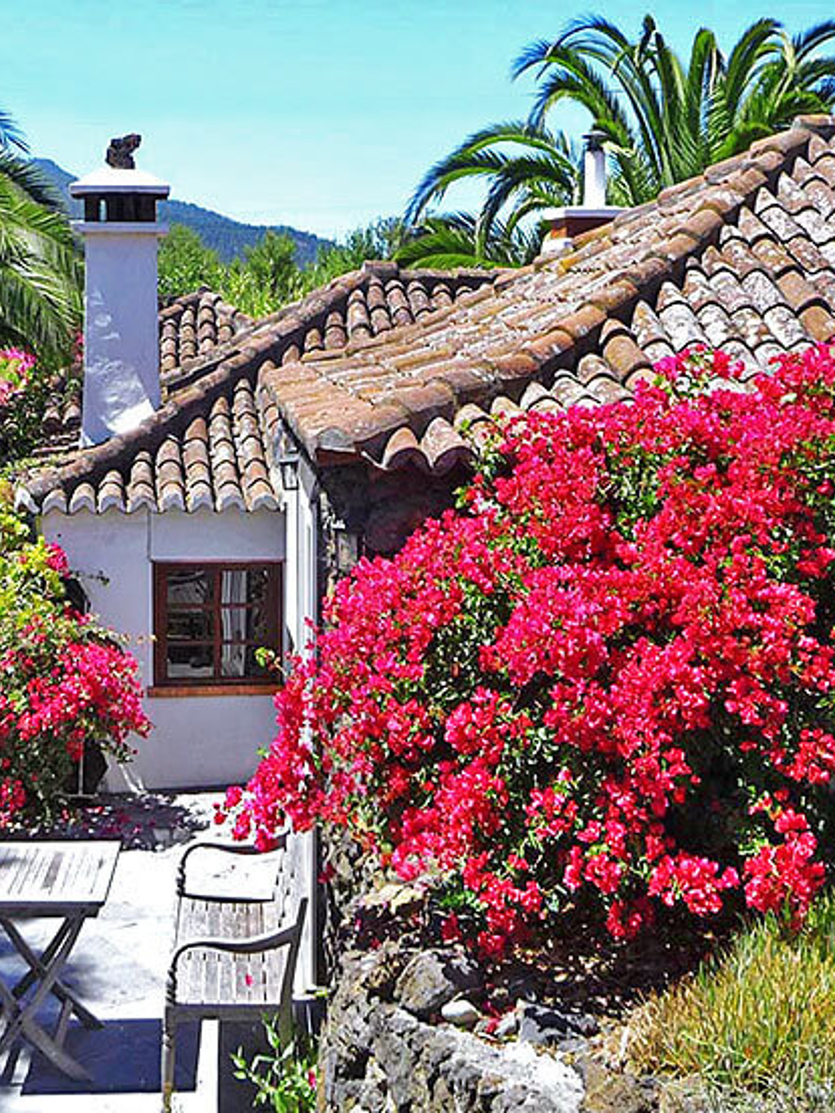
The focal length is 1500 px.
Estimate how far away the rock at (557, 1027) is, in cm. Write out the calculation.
Edge pixels: (516, 1013), (598, 1033)
True size ≈ 27.6 cm
Size in the image = √((598 − 516)² + (1033 − 1013)²) = 84 px
Depth = focal length × true size ÷ size in the image = 1500 × 27.6 ÷ 84 = 492.9 cm
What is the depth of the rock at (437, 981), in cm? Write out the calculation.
Edge pixels: (396, 984), (480, 984)
True size ≈ 29.7 cm
Size in the image = 480 − 396 = 84 px
Depth = focal length × true size ÷ size in the image = 1500 × 29.7 ÷ 84 = 530.4 cm
